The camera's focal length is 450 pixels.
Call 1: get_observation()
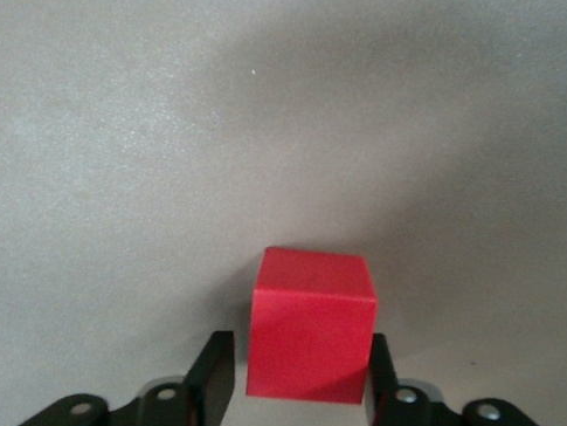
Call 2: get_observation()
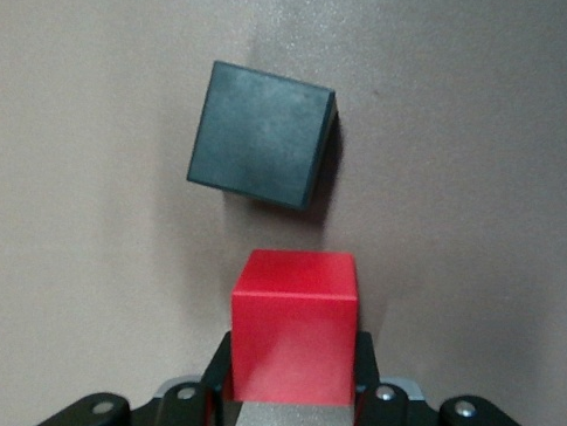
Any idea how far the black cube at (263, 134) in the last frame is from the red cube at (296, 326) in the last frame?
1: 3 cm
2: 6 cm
2

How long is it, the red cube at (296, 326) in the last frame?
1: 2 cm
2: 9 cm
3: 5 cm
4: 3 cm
3

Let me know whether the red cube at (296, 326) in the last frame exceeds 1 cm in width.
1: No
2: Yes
2

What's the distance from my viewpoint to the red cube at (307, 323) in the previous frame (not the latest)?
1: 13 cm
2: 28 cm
1

